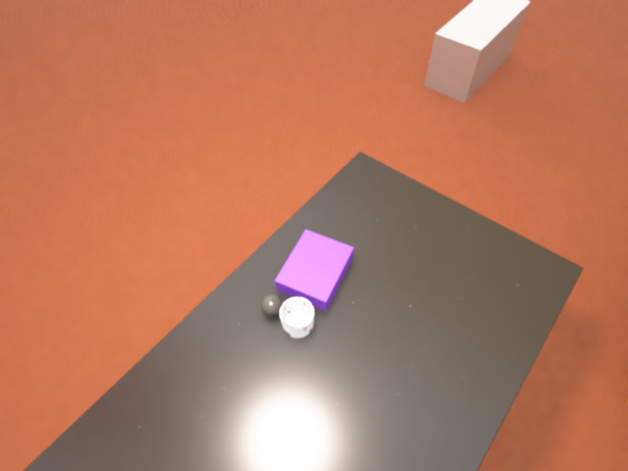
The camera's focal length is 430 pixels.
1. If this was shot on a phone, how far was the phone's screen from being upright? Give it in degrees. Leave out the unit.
54
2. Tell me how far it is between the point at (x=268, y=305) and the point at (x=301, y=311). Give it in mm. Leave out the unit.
96
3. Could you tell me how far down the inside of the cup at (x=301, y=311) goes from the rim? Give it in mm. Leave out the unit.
63
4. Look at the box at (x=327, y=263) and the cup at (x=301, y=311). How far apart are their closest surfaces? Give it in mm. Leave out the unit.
21
